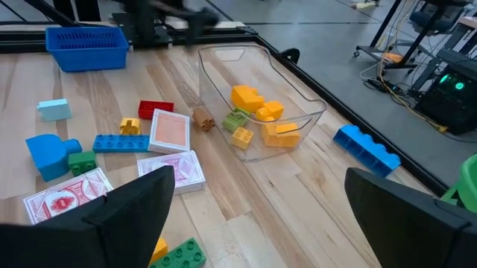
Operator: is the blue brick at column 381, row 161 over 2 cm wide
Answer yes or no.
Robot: yes
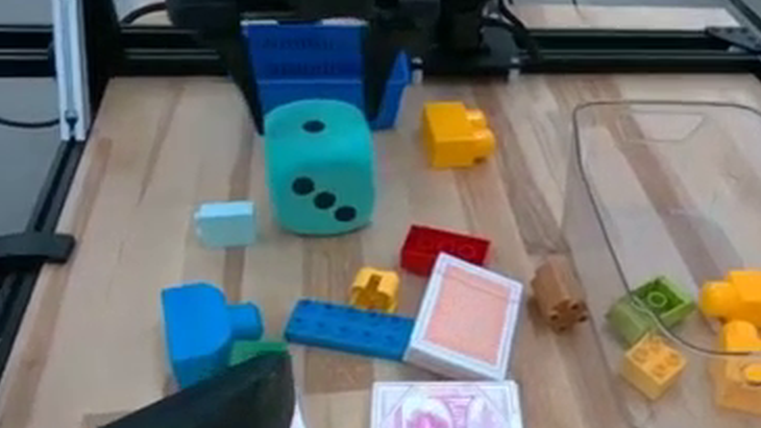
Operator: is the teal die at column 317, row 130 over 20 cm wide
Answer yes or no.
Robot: no
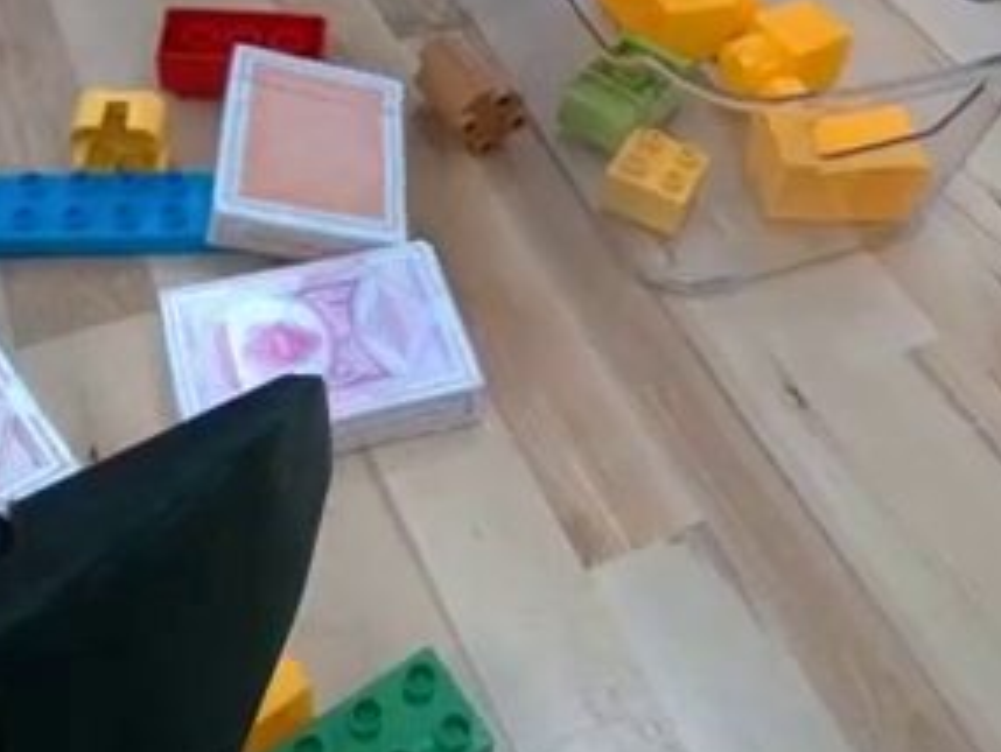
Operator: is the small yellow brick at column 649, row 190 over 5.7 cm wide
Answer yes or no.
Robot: no
